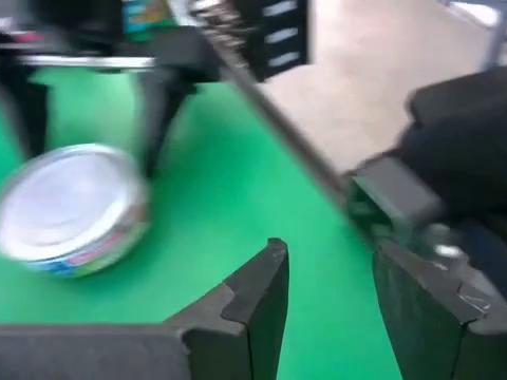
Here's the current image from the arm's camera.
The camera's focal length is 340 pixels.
Operator: gripper has to go right for the silver tin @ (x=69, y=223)?
Robot: No
Operator: So how far away from us is the silver tin in this picture?
Robot: The range from the camera to the silver tin is 0.193 m.
